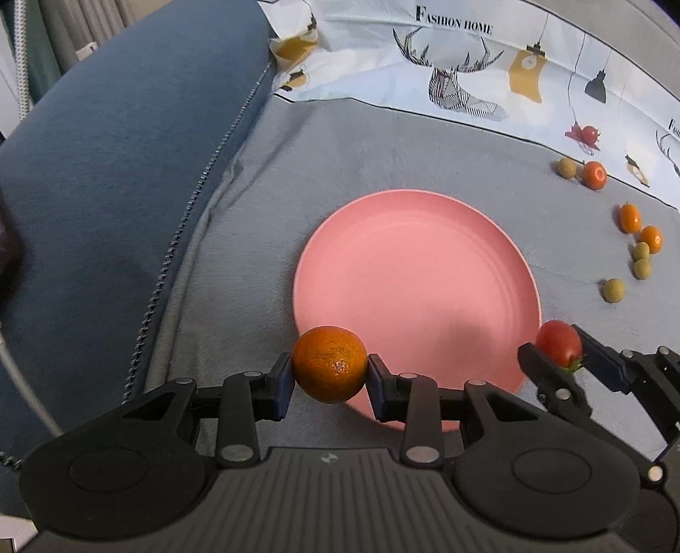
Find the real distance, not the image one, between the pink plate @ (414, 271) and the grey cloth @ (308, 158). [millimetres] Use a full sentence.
distance from the pink plate @ (414, 271) to the grey cloth @ (308, 158) is roughly 162 millimetres
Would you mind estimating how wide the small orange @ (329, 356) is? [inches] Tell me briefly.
In reality, the small orange @ (329, 356) is 1.2 inches wide.
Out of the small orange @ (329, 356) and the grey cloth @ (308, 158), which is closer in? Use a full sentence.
When the small orange @ (329, 356) and the grey cloth @ (308, 158) are compared by distance to the camera, the closer is the small orange.
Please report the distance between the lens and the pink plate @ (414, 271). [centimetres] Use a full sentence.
The camera is separated from the pink plate @ (414, 271) by 25.5 centimetres.
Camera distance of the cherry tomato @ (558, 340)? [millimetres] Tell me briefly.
The cherry tomato @ (558, 340) is at a depth of 140 millimetres.
